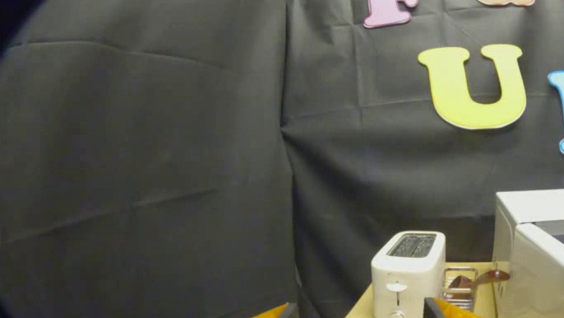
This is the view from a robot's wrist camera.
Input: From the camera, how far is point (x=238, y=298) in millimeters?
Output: approx. 636 mm
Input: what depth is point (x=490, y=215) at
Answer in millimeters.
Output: approx. 575 mm
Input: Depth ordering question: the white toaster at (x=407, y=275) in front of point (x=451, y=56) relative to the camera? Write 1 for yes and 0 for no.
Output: 1
